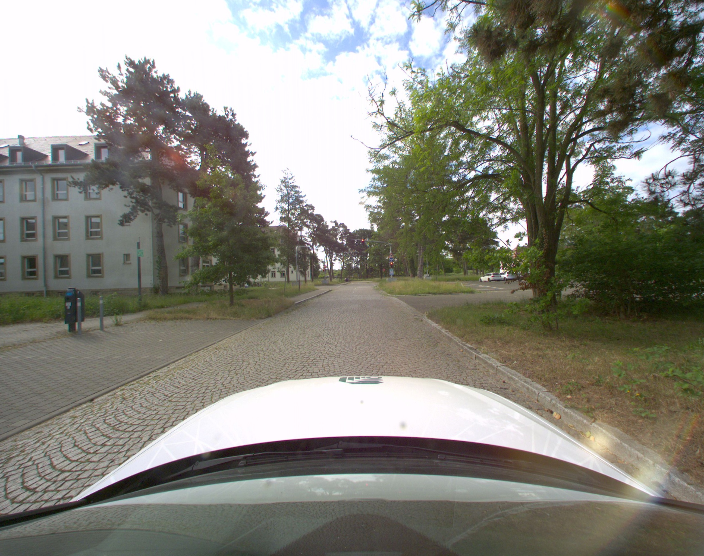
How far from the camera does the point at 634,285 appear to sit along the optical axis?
6.56 meters

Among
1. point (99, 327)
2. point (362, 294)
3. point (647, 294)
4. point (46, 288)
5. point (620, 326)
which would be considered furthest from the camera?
point (46, 288)

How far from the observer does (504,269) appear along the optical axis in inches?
216

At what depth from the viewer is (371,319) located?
9.30 m

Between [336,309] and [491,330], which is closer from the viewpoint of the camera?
[491,330]

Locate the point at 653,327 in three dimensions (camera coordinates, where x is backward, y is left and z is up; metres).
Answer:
(-6.00, -6.75, -1.14)

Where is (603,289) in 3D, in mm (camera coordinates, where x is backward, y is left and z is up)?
(-7513, -7037, -357)

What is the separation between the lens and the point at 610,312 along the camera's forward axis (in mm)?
7437

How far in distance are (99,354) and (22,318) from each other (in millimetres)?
8044

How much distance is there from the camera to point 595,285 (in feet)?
23.9

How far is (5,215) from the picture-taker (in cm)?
2397

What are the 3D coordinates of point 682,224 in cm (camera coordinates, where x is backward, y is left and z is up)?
(-603, -747, 117)

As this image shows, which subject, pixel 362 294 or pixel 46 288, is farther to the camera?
pixel 46 288

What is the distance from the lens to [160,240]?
20.9 m

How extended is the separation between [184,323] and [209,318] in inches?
39.2

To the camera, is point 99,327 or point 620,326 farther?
point 99,327

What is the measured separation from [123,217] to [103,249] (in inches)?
203

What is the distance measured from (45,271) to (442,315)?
34483 mm

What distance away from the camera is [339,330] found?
7.38 metres

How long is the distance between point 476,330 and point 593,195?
6.66 metres

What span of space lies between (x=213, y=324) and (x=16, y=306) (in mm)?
8566

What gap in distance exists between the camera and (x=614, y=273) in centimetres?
715

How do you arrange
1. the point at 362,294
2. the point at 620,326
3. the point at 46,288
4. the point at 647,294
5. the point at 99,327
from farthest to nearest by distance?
the point at 46,288 → the point at 362,294 → the point at 99,327 → the point at 647,294 → the point at 620,326
